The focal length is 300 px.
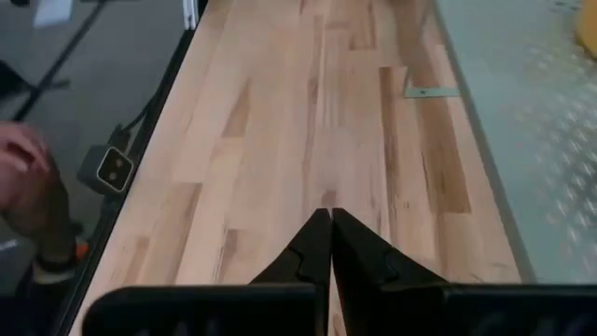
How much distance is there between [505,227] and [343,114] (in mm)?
269

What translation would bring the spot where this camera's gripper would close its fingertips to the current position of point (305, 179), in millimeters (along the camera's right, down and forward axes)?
(-8, -6, 253)

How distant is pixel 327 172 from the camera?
365 millimetres

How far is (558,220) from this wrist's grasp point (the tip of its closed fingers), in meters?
0.137

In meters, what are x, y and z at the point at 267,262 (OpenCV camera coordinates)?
(-0.038, 0.098, 0.315)

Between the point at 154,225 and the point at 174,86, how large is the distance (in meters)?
0.231

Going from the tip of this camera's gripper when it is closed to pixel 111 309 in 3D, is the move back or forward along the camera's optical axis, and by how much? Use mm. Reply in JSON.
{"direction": "back", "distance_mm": 74}

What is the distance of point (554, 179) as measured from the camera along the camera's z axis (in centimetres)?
17.3

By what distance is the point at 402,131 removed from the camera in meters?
0.386

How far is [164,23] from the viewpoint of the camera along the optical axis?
1.849 feet

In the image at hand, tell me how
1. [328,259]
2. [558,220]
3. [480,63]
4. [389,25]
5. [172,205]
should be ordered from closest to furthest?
[328,259] < [558,220] < [480,63] < [172,205] < [389,25]

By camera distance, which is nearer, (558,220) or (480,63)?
(558,220)

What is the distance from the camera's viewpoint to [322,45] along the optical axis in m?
0.489

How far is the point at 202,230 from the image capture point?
34.1 cm

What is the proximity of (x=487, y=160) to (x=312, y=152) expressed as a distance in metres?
0.221

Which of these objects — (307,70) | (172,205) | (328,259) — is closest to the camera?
(328,259)

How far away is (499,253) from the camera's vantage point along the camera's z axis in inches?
11.72

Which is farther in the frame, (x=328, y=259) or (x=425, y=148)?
(x=425, y=148)

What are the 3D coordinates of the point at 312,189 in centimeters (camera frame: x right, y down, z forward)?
(1.1, 2.5, 35.4)

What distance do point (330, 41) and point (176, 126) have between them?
27.6cm

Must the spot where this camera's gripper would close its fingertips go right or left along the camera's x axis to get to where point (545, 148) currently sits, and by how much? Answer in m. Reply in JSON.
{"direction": "right", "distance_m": 0.137}

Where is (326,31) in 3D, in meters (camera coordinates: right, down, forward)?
(0.040, -0.231, 0.507)

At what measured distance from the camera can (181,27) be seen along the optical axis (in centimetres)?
55.3

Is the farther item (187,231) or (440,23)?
(187,231)

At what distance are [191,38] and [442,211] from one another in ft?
1.607

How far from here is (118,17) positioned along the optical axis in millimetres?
600

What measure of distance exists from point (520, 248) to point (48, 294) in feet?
1.419
